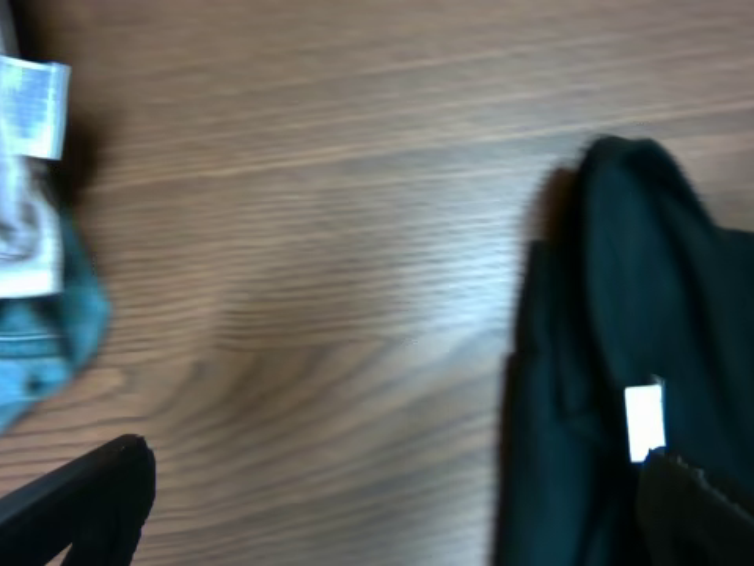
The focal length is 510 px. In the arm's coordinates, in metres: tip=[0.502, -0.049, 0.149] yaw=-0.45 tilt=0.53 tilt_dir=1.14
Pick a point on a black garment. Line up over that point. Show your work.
Black garment: at (607, 337)
Where the gripper would land: (402, 377)
Error right in the image ≈ 0.083 m
Error up in the image ≈ 0.021 m
Image right, in the arm's axes = (cos(yaw), sin(yaw)) = (cos(-0.45), sin(-0.45)) = (0.900, -0.435)
Image up, in the arm's axes = (-sin(yaw), cos(yaw)) = (0.435, 0.900)
Move = error right × image right + error up × image up = 0.083 × (0.900, -0.435) + 0.021 × (0.435, 0.900) = (0.084, -0.017) m
Target = tip + move = (0.502, -0.049) + (0.084, -0.017) = (0.586, -0.066) m
Distance to move = √(0.084² + (-0.017)²) = 0.086 m
Lined up before the move (within 0.02 m)? 0.086 ≥ 0.02, so no
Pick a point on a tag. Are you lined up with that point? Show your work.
Tag: at (33, 80)
Where the gripper would land: (402, 377)
Error right in the image ≈ -0.142 m
Error up in the image ≈ 0.118 m
Image right, in the arm's axes = (cos(yaw), sin(yaw)) = (cos(-0.45), sin(-0.45)) = (0.900, -0.435)
Image up, in the arm's axes = (-sin(yaw), cos(yaw)) = (0.435, 0.900)
Move = error right × image right + error up × image up = -0.142 × (0.900, -0.435) + 0.118 × (0.435, 0.900) = (-0.076, 0.168) m
Target = tip + move = (0.502, -0.049) + (-0.076, 0.168) = (0.426, 0.119) m
Distance to move = √((-0.076)² + 0.168²) = 0.184 m
Lined up (within 0.02 m)? 0.184 ≥ 0.02, so no
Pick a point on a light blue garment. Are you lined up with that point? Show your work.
Light blue garment: at (19, 343)
Where the gripper would land: (402, 377)
Error right in the image ≈ -0.151 m
Error up in the image ≈ 0.017 m
Image right, in the arm's axes = (cos(yaw), sin(yaw)) = (cos(-0.45), sin(-0.45)) = (0.900, -0.435)
Image up, in the arm's axes = (-sin(yaw), cos(yaw)) = (0.435, 0.900)
Move = error right × image right + error up × image up = -0.151 × (0.900, -0.435) + 0.017 × (0.435, 0.900) = (-0.129, 0.081) m
Target = tip + move = (0.502, -0.049) + (-0.129, 0.081) = (0.373, 0.032) m
Distance to move = √((-0.129)² + 0.081²) = 0.152 m
Lined up (within 0.02 m)? 0.152 ≥ 0.02, so no
